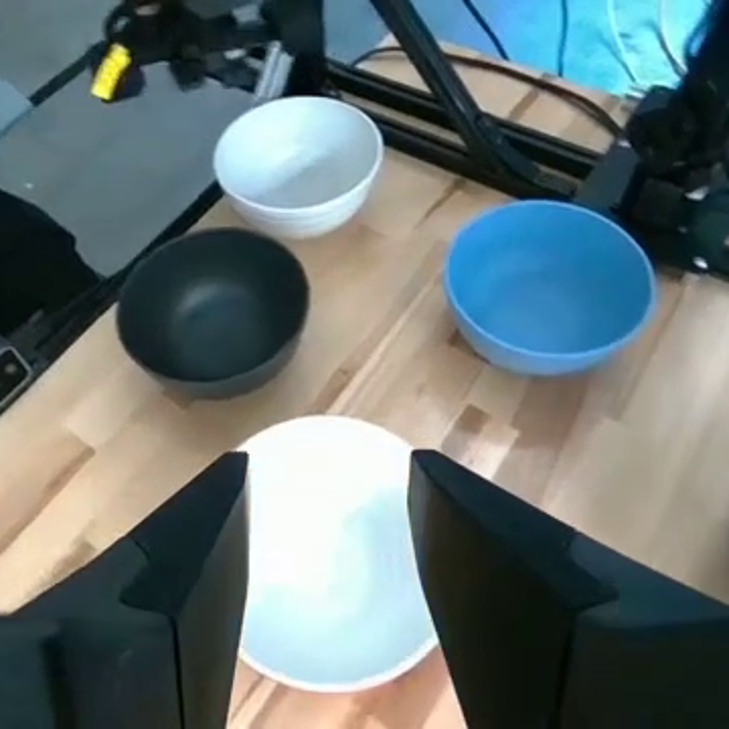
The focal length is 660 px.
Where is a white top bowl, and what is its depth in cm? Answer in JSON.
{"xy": [300, 148], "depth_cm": 64.2}
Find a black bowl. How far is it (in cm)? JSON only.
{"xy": [215, 292], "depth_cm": 56.4}
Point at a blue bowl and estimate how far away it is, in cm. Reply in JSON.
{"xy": [549, 274], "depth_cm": 55.4}
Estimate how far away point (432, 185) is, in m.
0.66
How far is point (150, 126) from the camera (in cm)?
205.6
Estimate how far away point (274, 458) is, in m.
0.40
